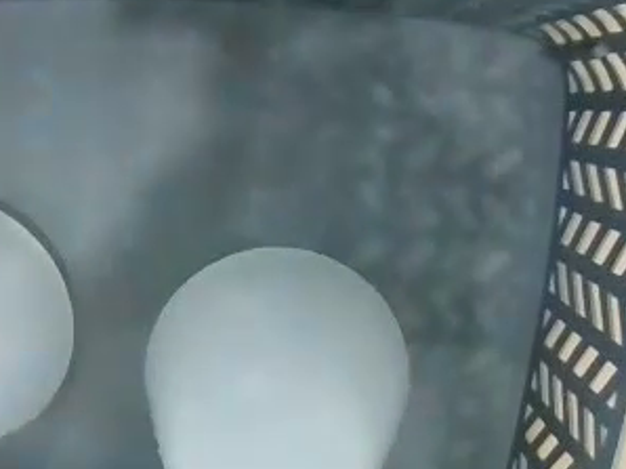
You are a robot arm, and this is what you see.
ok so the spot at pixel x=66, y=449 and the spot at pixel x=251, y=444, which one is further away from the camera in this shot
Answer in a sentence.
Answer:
Measured from the camera, the farther of the spot at pixel x=66, y=449 and the spot at pixel x=251, y=444 is the spot at pixel x=66, y=449.
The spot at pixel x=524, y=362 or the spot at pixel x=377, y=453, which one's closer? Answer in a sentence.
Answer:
Checking the spot at pixel x=377, y=453 against the spot at pixel x=524, y=362, the one with less depth is the spot at pixel x=377, y=453.
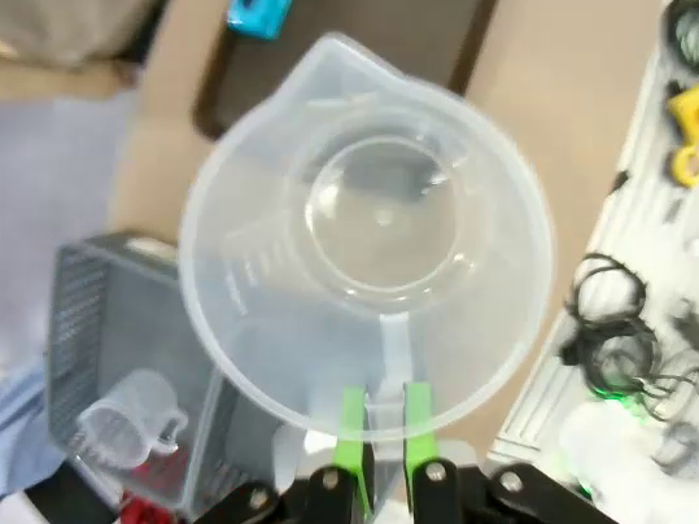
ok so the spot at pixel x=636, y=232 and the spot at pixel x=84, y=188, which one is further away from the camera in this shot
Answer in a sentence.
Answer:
Measured from the camera, the farther of the spot at pixel x=636, y=232 and the spot at pixel x=84, y=188 is the spot at pixel x=84, y=188.
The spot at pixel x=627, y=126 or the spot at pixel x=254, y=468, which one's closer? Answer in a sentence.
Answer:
Checking the spot at pixel x=254, y=468 against the spot at pixel x=627, y=126, the one with less depth is the spot at pixel x=627, y=126.
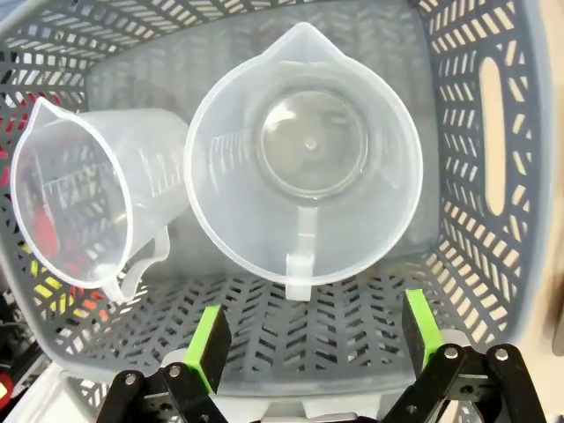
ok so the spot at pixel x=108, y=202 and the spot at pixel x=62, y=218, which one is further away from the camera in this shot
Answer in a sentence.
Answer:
Measured from the camera, the farther of the spot at pixel x=108, y=202 and the spot at pixel x=62, y=218 is the spot at pixel x=108, y=202.
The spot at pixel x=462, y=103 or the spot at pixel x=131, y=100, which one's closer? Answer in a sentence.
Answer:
Checking the spot at pixel x=131, y=100 against the spot at pixel x=462, y=103, the one with less depth is the spot at pixel x=462, y=103.
